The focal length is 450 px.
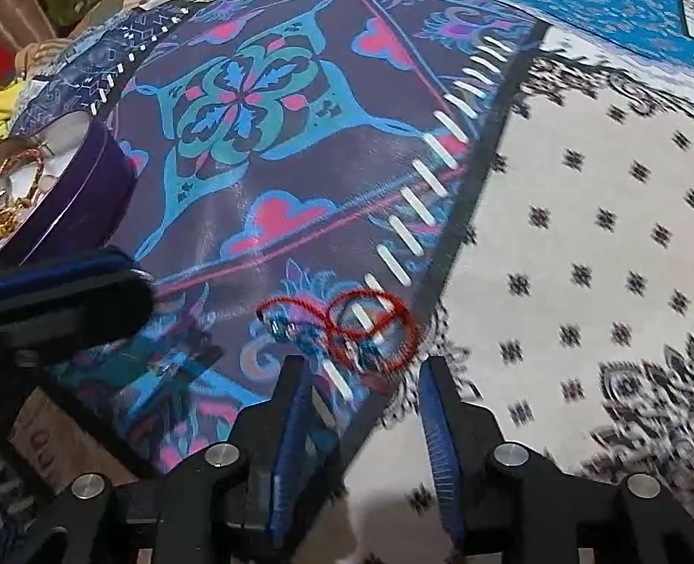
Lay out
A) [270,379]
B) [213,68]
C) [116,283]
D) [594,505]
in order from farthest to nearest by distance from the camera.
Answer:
1. [213,68]
2. [270,379]
3. [116,283]
4. [594,505]

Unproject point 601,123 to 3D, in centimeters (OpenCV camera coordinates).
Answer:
(8.7, -5.4, 12.8)

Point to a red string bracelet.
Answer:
(366, 333)

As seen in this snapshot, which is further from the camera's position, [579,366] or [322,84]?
[322,84]

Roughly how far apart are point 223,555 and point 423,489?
0.208ft

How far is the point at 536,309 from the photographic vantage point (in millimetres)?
125

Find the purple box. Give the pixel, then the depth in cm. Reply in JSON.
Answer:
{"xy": [85, 196], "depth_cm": 14.9}

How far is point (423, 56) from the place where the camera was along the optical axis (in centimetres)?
16.0

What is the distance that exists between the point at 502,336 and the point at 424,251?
0.035 meters

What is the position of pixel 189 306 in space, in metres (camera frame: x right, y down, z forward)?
(-0.054, 0.009, 0.147)

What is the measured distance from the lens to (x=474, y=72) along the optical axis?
0.495ft

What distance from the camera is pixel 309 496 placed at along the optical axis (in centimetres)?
10.8

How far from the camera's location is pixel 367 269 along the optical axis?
14.0 centimetres

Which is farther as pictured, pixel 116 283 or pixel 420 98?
pixel 420 98

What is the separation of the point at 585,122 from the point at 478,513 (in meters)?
0.127

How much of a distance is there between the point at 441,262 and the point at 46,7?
1.950 m

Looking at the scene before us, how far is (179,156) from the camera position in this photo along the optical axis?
175mm

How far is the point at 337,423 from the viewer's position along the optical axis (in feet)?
0.399

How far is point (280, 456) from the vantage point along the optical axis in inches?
3.20
